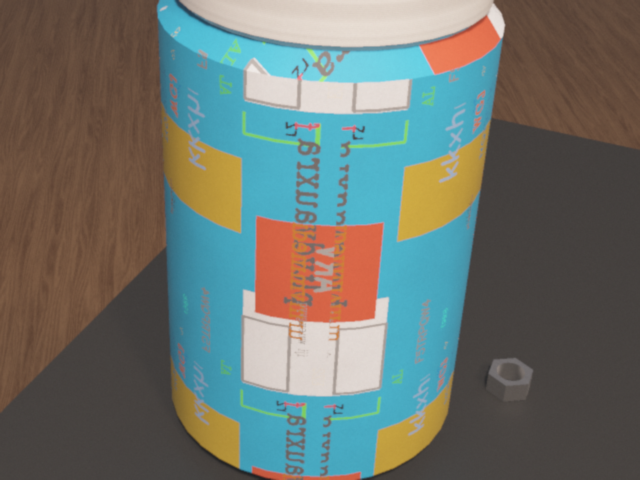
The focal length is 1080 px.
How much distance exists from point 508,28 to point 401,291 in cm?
169.9

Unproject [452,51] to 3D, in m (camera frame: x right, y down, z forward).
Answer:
(0.030, -0.043, 0.244)

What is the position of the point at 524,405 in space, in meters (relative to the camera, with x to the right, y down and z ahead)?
(0.064, 0.052, 0.340)

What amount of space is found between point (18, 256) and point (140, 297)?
0.906 m

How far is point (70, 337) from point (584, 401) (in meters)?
0.851

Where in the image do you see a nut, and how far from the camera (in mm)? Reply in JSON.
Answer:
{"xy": [511, 373], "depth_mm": 349}

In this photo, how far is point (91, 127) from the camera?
4.964 feet

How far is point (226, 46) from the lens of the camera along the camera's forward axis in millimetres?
241

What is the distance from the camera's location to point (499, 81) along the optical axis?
5.599 ft

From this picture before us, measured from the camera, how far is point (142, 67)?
168.9cm

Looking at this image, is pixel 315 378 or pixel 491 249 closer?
pixel 315 378

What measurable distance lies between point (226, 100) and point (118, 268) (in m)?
1.008

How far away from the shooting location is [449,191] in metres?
0.263

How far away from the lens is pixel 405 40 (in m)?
0.236

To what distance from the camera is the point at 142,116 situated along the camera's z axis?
5.080ft

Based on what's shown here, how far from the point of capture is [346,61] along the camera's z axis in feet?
0.771

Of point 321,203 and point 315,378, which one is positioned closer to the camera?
point 321,203

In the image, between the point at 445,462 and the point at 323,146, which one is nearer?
the point at 323,146
